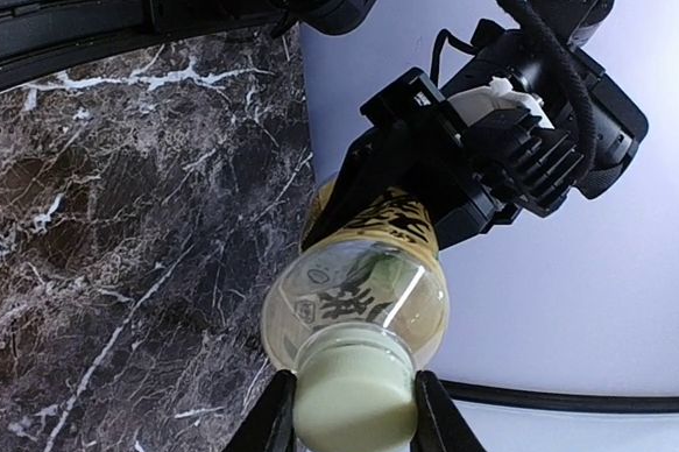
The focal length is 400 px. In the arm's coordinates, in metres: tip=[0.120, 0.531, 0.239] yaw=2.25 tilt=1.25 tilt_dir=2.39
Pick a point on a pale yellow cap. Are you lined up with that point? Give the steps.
Pale yellow cap: at (355, 403)
Spot straight below the gripper: left of the picture
Error right in the picture ≈ -0.013 m, ignoring height (the point only appears right of the landing spot because of the viewpoint)
Error up in the picture ≈ 0.011 m
Picture right, in the arm's axes = (cos(yaw), sin(yaw)) = (cos(2.25), sin(2.25)) = (-0.628, 0.778)
Picture up, in the arm's axes = (-sin(yaw), cos(yaw)) = (-0.778, -0.628)
Move = error right × picture right + error up × picture up = -0.013 × (-0.628, 0.778) + 0.011 × (-0.778, -0.628) = (0.000, -0.017) m
Target = tip + move = (0.120, 0.531) + (0.000, -0.017) = (0.120, 0.514) m
Length of the move = √(0.000² + (-0.017)²) = 0.017 m
Lined up (within 0.02 m)? 0.017 < 0.02, so yes
